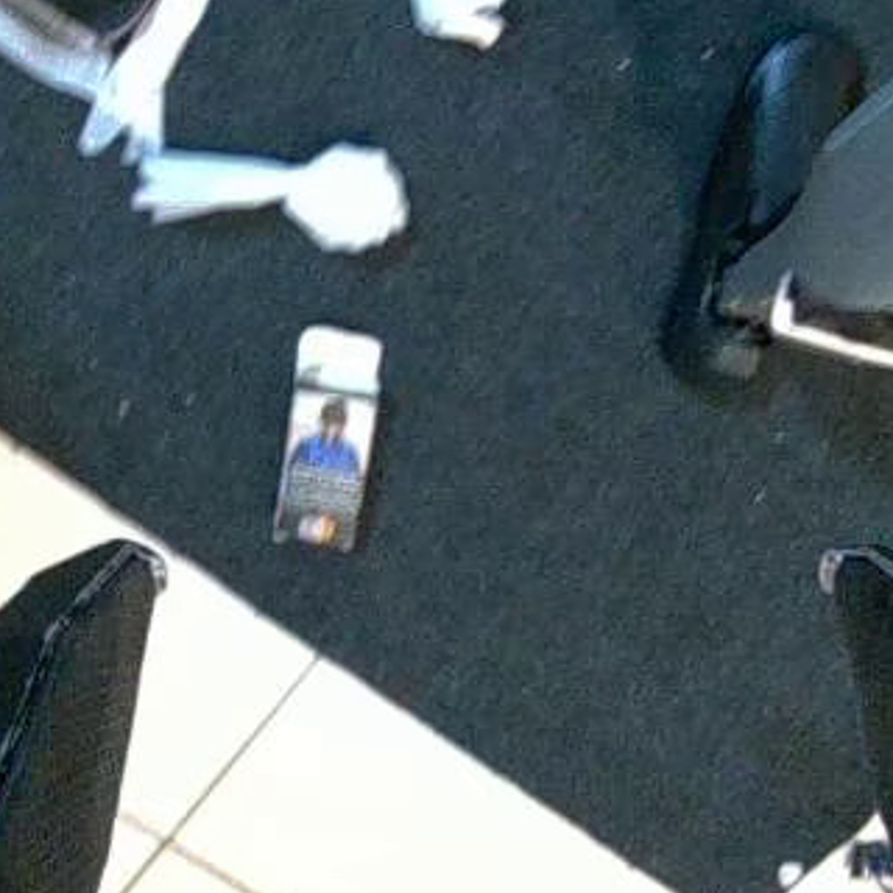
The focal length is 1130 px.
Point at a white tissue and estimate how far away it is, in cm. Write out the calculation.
Position in the image: (344, 199)
Edges: (141, 165), (405, 208)
Size in pixels = √((405 - 141)² + (208 - 165)²) = 267 px
True size ≈ 14.6 cm
Depth = focal length · true size / size in pixels = 1130 · 14.6 / 267 = 61.8 cm
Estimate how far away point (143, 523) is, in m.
0.682
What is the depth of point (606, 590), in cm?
69.7
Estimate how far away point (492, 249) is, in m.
0.631
